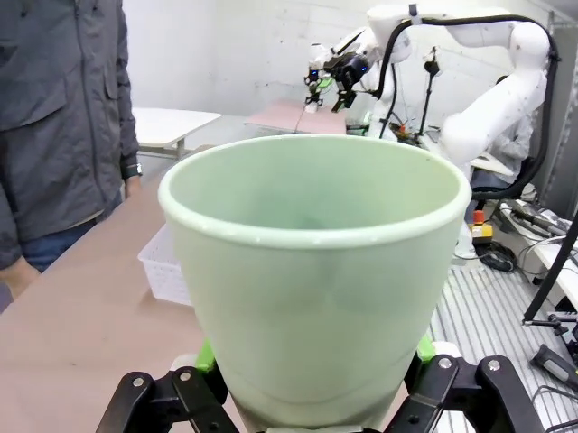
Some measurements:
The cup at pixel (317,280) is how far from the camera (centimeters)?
5.7 cm

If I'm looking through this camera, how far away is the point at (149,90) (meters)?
2.530 m

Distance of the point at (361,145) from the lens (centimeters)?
11.2 cm

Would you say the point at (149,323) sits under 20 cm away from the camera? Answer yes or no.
no

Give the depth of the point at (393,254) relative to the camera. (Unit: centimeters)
5.6 cm

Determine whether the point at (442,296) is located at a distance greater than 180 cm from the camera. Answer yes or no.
no

